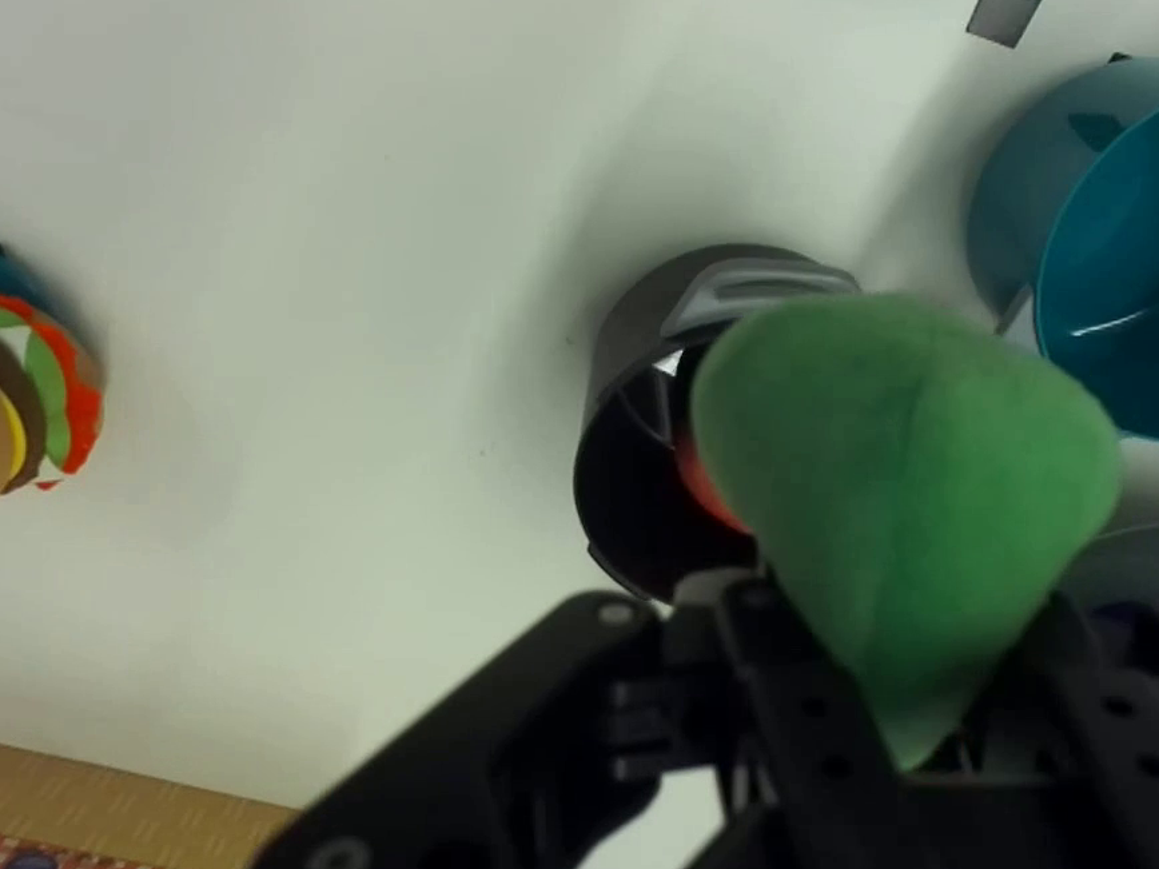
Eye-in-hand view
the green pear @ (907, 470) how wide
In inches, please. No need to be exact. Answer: Close to 2 in.
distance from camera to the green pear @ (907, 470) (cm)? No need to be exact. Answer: 12 cm from the camera.
